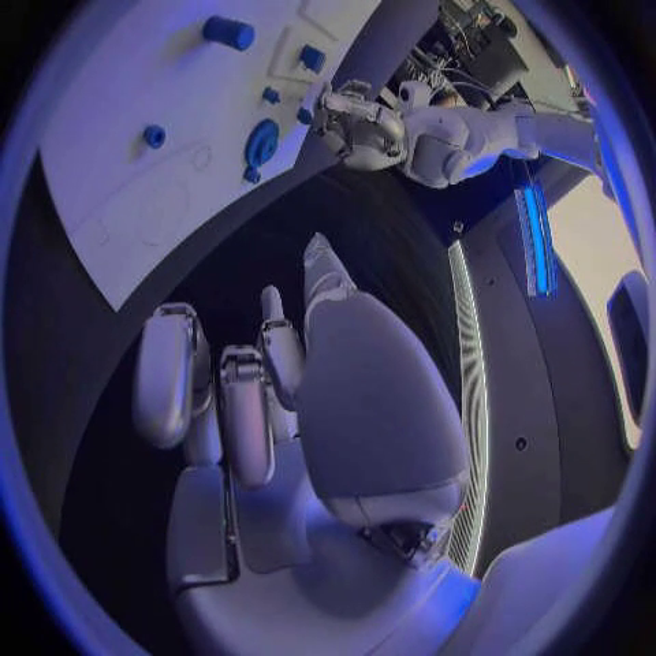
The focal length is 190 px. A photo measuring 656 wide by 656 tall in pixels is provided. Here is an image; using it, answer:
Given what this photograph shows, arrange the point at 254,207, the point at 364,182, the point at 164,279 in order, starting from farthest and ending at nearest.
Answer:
the point at 364,182 > the point at 254,207 > the point at 164,279

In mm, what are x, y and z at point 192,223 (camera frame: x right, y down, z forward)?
(-171, -109, 189)

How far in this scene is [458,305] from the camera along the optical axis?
164.4 centimetres

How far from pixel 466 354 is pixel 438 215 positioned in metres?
1.79

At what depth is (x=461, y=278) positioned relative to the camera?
183.1cm

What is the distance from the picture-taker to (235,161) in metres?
0.19

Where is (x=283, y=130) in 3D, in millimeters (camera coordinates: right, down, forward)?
(-63, -255, 227)

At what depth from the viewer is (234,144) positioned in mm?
165

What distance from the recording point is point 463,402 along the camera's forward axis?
112.0cm

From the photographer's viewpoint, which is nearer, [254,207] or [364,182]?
[254,207]

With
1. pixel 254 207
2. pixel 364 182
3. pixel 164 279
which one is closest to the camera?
pixel 164 279

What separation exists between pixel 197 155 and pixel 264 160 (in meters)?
0.11

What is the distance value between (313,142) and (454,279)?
224.5cm

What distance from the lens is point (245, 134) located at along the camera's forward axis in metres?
0.17

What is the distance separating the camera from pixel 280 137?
23.5cm

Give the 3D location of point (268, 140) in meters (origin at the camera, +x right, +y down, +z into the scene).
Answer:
(-0.074, -0.206, 0.195)

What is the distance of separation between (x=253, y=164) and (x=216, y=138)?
0.259 ft

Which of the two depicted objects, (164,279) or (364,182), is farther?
(364,182)

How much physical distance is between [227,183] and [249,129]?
68 millimetres

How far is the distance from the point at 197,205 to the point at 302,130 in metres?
0.23

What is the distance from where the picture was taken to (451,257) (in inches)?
83.84

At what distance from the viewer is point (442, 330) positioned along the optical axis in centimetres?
124.9
